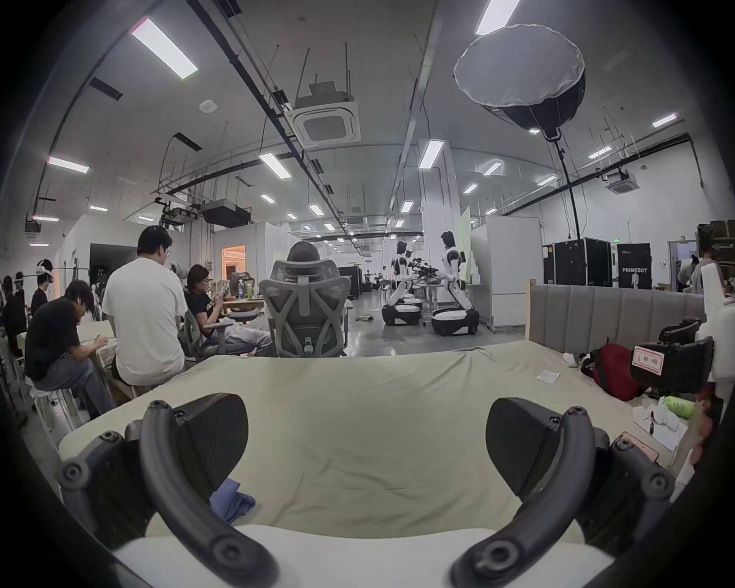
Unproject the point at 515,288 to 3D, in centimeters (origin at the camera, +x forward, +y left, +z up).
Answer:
(286.4, -227.3, 9.0)

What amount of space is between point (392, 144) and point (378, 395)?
6673mm

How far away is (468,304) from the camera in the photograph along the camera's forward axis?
305.3 centimetres

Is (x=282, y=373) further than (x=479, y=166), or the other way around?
(x=479, y=166)

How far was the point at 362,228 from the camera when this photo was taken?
7.88 m

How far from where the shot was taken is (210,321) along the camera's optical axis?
54.93 inches

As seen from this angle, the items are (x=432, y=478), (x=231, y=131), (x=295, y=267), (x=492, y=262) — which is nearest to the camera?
(x=432, y=478)

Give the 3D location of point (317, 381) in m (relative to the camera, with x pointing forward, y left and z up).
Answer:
(0.867, 0.215, -0.368)

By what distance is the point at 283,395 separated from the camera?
0.73 metres

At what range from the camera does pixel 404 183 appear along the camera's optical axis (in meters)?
6.55

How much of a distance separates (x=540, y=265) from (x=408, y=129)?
3.78m

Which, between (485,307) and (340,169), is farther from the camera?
(340,169)

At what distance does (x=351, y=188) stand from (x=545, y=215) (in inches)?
276.12

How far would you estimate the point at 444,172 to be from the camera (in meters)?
5.55

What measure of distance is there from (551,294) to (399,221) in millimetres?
6996

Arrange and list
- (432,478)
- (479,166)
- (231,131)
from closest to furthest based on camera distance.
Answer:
(432,478), (231,131), (479,166)

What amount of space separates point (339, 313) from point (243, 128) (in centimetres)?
519.9

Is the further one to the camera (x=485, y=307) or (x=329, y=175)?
(x=329, y=175)

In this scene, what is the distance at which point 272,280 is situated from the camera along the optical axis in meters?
1.08

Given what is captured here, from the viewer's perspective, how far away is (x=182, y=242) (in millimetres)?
5380

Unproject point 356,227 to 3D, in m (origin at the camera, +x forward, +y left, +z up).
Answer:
(7.883, 0.445, 2.494)

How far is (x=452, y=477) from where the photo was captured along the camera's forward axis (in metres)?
0.33

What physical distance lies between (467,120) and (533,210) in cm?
436.1
